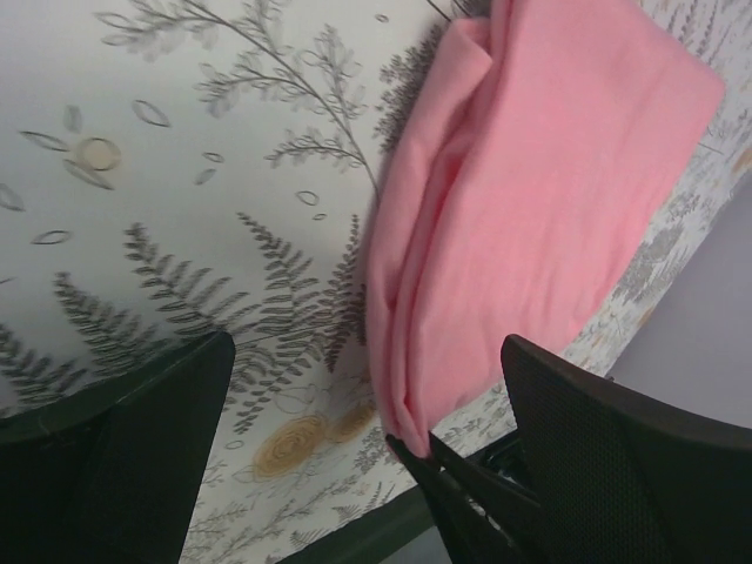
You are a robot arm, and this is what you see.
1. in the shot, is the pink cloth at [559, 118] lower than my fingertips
no
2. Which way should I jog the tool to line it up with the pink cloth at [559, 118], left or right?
right
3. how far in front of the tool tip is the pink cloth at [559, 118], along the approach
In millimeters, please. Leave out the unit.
84
